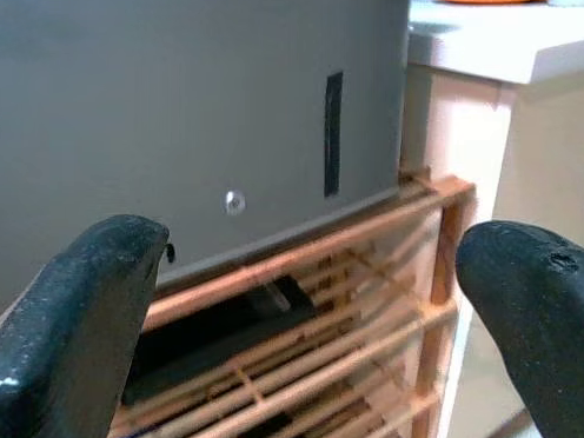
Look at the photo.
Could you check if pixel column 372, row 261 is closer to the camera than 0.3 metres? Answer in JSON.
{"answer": false}
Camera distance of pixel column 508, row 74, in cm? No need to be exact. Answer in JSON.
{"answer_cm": 44}
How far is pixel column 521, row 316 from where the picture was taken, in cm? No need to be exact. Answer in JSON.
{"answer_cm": 8}
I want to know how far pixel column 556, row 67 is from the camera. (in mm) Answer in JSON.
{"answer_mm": 465}
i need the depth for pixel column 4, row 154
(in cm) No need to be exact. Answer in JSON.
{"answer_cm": 29}
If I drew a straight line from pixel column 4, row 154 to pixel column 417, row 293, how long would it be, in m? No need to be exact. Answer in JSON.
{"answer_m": 0.49}
